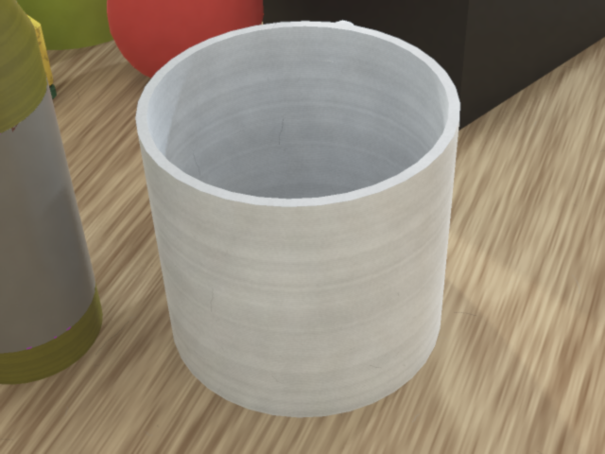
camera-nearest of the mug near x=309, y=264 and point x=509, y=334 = mug near x=309, y=264
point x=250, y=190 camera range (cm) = 34.2
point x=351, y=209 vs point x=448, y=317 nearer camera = point x=351, y=209
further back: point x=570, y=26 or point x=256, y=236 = point x=570, y=26
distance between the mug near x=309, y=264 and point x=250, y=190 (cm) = 9.5
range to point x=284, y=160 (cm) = 33.8
